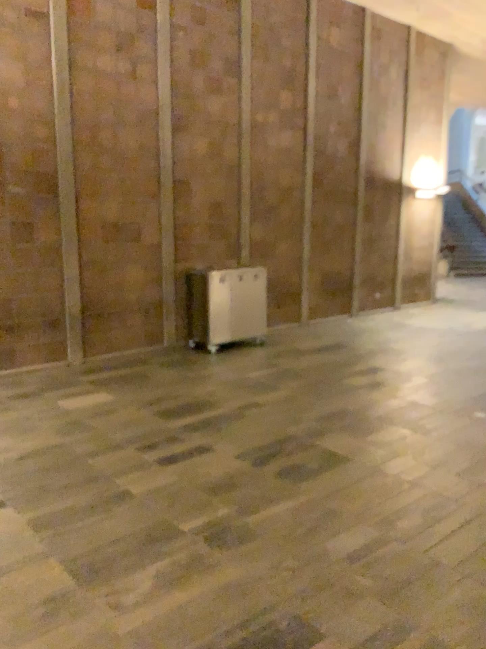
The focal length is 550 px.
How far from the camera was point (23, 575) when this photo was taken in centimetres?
243

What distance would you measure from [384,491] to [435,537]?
1.58 ft

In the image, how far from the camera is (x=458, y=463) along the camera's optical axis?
11.8 ft

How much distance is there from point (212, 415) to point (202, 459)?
2.73ft

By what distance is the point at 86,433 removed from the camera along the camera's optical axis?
4.04 meters

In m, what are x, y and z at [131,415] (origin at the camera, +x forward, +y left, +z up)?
(4.43, 0.91, -0.76)

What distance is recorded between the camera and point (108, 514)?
2939 millimetres

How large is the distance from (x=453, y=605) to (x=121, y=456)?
222 centimetres

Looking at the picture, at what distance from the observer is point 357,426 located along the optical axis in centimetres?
424

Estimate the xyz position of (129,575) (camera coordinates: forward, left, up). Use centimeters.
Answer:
(244, 51, -113)

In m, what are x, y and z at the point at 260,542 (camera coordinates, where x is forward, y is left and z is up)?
(2.69, -0.08, -1.08)

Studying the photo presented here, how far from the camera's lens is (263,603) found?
7.42 ft

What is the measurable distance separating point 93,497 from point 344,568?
1.47m

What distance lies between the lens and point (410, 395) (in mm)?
4914

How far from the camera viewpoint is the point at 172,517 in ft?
9.57

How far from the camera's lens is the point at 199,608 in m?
2.23
